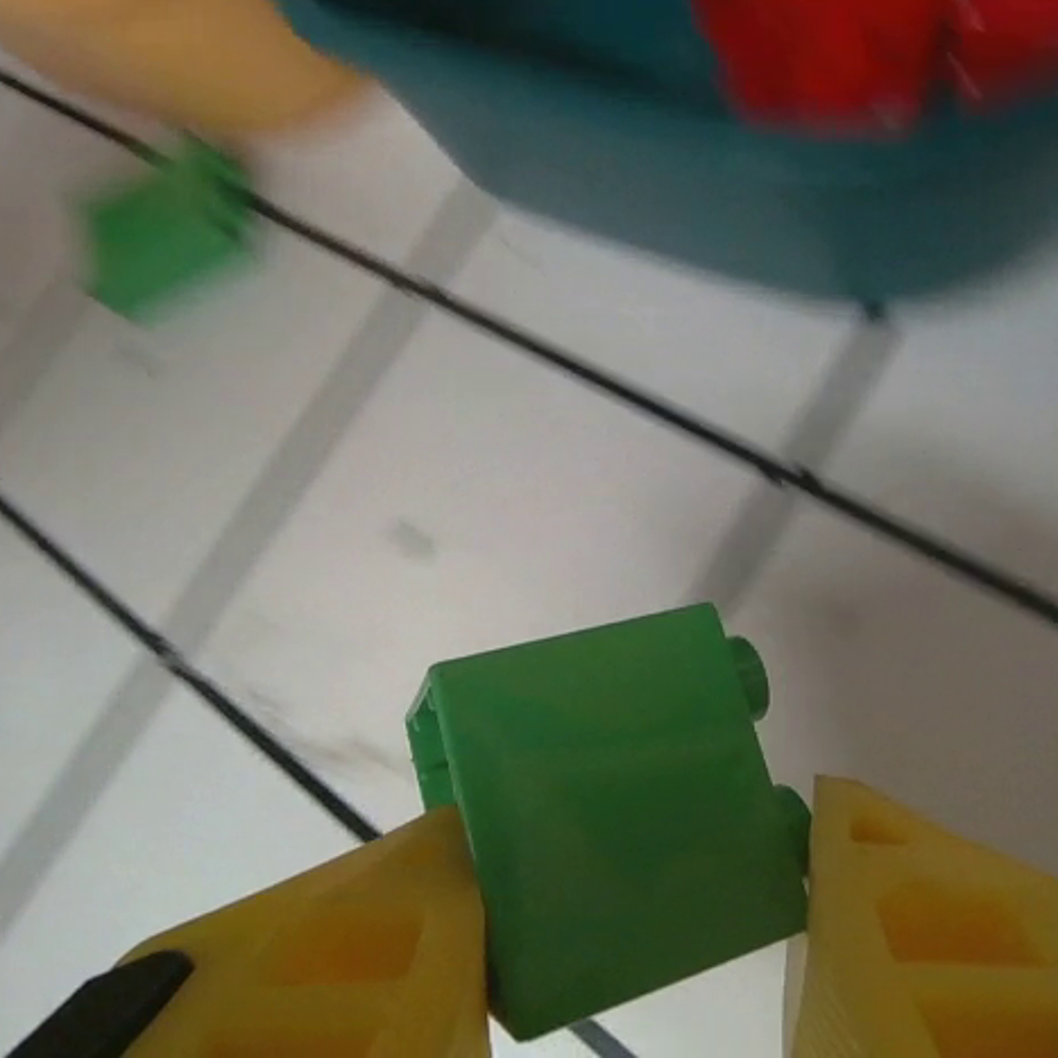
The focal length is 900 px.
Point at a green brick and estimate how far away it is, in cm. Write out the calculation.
Position in the image: (635, 837)
Endpoints: (561, 636), (674, 978)
Apparent size = √((674 - 561)² + (978 - 636)²) = 360 px
Actual size ≈ 3.0 cm
Depth = focal length · actual size / apparent size = 900 · 3.0 / 360 = 7.5 cm
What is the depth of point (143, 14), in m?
0.18
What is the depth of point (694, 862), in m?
0.07
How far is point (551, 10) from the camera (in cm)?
21.2
